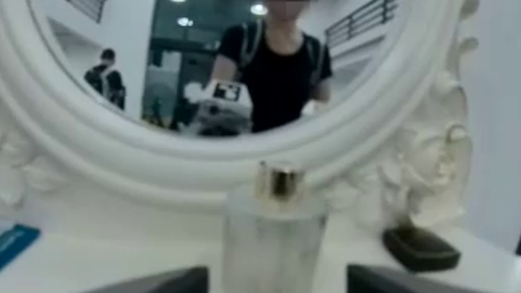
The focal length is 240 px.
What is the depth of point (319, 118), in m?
0.215
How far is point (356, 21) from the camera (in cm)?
329.8
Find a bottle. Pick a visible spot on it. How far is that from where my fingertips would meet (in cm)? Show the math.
Where the fingertips would meet: pixel (291, 259), depth ~ 11.0 cm
Bottle: pixel (274, 242), depth ~ 13.0 cm
Ahead = object depth - fingertip depth = 13.0 - 11.0 = 2.0 cm
Right of the fingertips ~ -0.8 cm
Down from the fingertips ~ -0.1 cm
Distance = sqrt(ahead**2 + right**2 + down**2) = sqrt(2.0**2 + (-0.8)**2 + (-0.1)**2) = 2.2 cm
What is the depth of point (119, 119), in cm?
17.5
